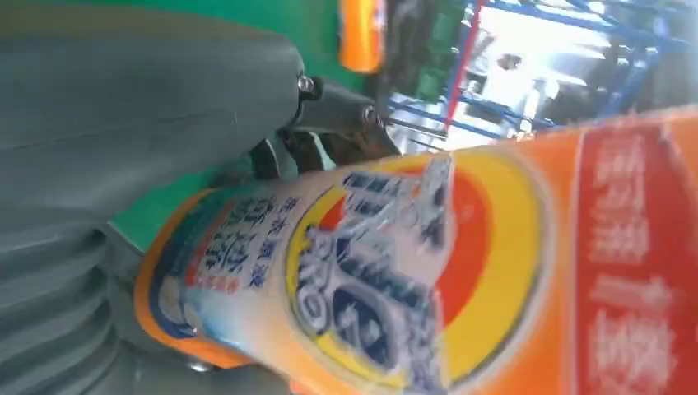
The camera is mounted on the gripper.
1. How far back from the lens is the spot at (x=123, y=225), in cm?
32.7 cm
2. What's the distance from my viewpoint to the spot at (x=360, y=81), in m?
0.815 m
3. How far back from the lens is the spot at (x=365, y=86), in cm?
83.3 cm
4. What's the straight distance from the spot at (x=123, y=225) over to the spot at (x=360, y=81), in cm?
61.8 cm
